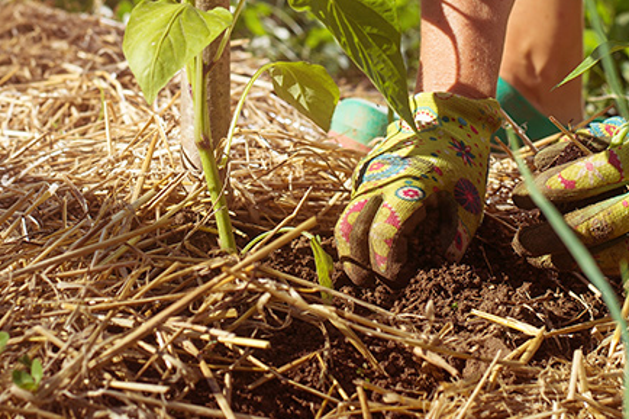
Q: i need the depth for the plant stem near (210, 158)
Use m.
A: 0.852 m
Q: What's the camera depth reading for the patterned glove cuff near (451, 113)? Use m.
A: 0.909 m
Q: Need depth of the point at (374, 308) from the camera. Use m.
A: 0.835 m
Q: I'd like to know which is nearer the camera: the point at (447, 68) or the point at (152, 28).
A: The point at (152, 28)
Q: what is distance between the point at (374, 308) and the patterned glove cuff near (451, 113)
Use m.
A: 0.175 m
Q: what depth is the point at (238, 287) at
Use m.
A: 0.838 m
